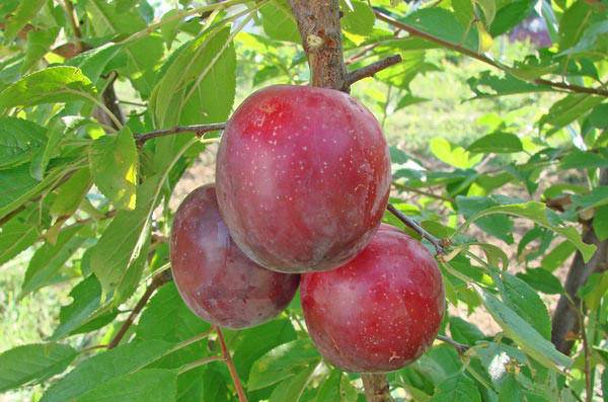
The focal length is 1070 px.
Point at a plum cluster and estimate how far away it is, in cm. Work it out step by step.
Pixel: (308, 233)
Endpoints: (229, 122), (401, 367)
Apparent size = sqrt((401 - 229)^2 + (367 - 122)^2) = 299 px
True size: about 9.1 cm
Distance = focal length * true size / apparent size = 1070 * 9.1 / 299 = 32.6 cm
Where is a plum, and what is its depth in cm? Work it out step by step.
Pixel: (301, 178)
Endpoints: (301, 87), (303, 271)
Apparent size = sqrt((303 - 301)^2 + (271 - 87)^2) = 184 px
True size: about 5.4 cm
Distance = focal length * true size / apparent size = 1070 * 5.4 / 184 = 31.4 cm
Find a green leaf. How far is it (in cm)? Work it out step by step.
Pixel: (540, 220)
Endpoints: (479, 211), (595, 246)
Apparent size = sqrt((595 - 479)^2 + (246 - 211)^2) = 121 px
True size: about 4.1 cm
Distance = focal length * true size / apparent size = 1070 * 4.1 / 121 = 36.3 cm
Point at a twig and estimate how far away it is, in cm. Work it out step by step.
Pixel: (179, 130)
Endpoints: (135, 138), (225, 125)
Apparent size = sqrt((225 - 135)^2 + (138 - 125)^2) = 91 px
True size: about 3.1 cm
Distance = focal length * true size / apparent size = 1070 * 3.1 / 91 = 36.5 cm
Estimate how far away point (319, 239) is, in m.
0.313
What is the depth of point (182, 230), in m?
0.370
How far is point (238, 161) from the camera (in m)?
0.315
